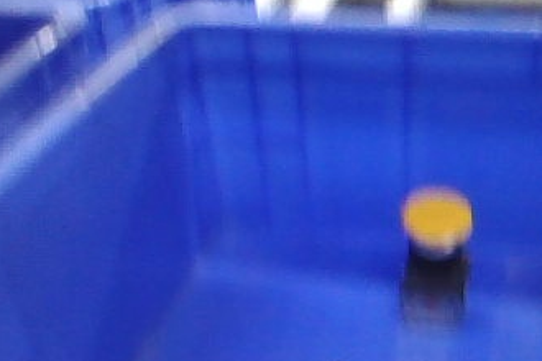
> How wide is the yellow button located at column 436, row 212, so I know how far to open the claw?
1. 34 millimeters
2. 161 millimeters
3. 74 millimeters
1
